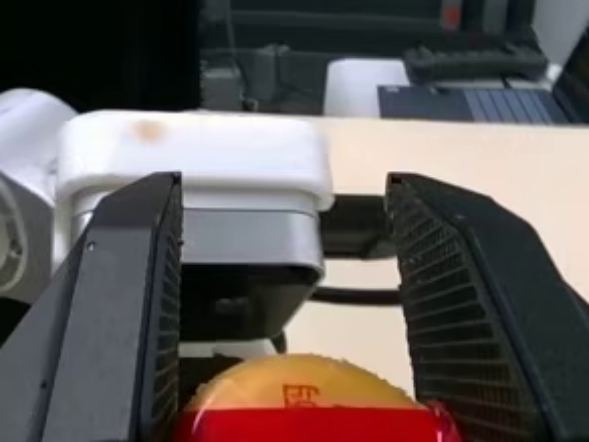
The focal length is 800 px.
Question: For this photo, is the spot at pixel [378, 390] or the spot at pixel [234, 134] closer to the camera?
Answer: the spot at pixel [378, 390]

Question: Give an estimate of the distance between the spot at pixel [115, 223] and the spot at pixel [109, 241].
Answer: 0.003 m

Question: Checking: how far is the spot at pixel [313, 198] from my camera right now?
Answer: 0.149 m

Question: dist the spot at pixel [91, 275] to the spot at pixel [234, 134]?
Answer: 0.080 m

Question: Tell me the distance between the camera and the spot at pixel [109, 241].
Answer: 0.074 m

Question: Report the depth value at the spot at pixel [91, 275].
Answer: 0.071 m

